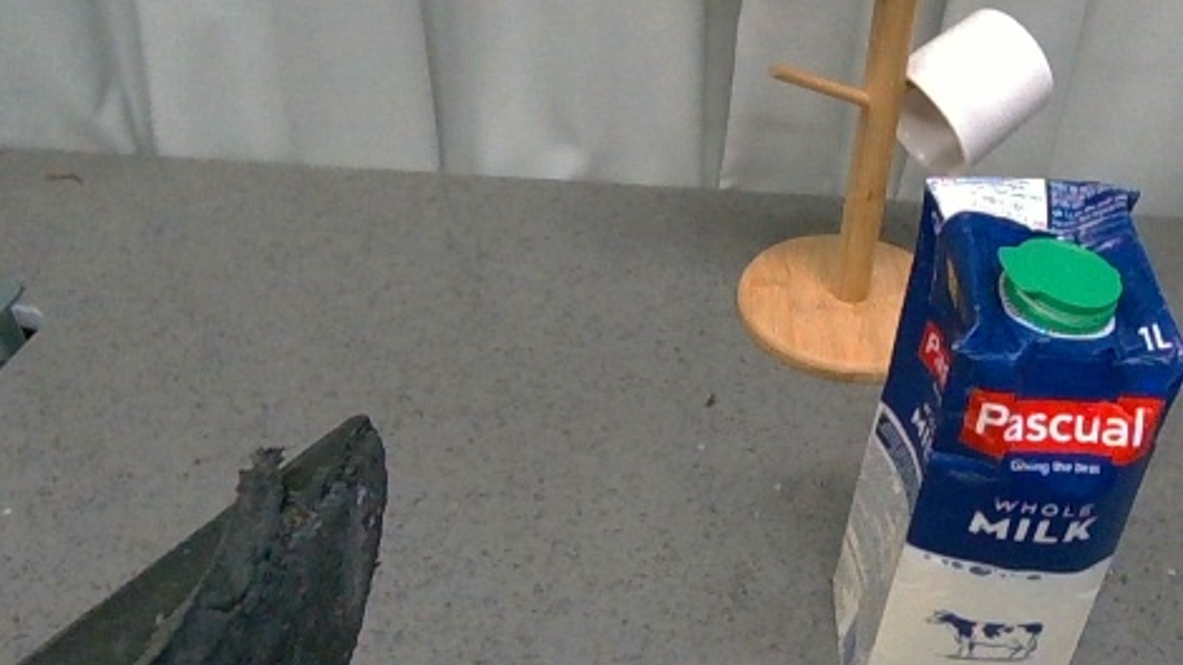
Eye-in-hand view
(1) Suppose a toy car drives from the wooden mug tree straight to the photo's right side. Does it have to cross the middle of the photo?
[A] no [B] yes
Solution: [A]
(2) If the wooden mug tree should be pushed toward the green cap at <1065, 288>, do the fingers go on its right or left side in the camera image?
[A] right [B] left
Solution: [B]
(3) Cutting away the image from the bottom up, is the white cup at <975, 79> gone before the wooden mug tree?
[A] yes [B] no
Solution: [B]
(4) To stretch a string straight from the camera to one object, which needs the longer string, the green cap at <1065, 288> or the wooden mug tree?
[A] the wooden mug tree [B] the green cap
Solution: [A]
